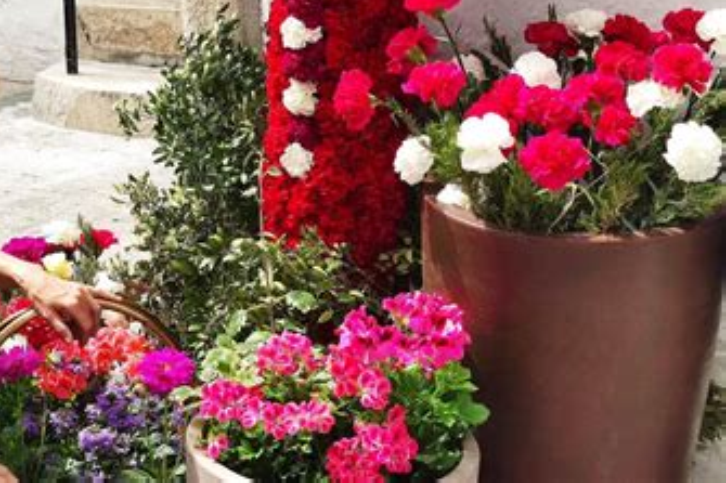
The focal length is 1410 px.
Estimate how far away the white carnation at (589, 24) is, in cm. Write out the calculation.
Edges: (564, 17), (605, 25)
True size: about 8.4 cm
Size in the image = sqrt((605 - 564)^2 + (25 - 17)^2) = 42 px
Depth = focal length * true size / size in the image = 1410 * 8.4 / 42 = 282.0 cm
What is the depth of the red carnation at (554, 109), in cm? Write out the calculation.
Edges: (518, 108), (582, 108)
True size: about 11.2 cm
Size in the image = 582 - 518 = 64 px
Depth = focal length * true size / size in the image = 1410 * 11.2 / 64 = 246.7 cm
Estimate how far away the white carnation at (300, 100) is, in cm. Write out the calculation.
Edges: (298, 80), (298, 116)
True size: about 7.5 cm
Size in the image = 116 - 80 = 36 px
Depth = focal length * true size / size in the image = 1410 * 7.5 / 36 = 293.8 cm
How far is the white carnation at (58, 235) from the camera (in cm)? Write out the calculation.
Edges: (41, 228), (80, 236)
True size: about 9.5 cm
Size in the image = sqrt((80 - 41)^2 + (236 - 228)^2) = 40 px
Depth = focal length * true size / size in the image = 1410 * 9.5 / 40 = 334.9 cm
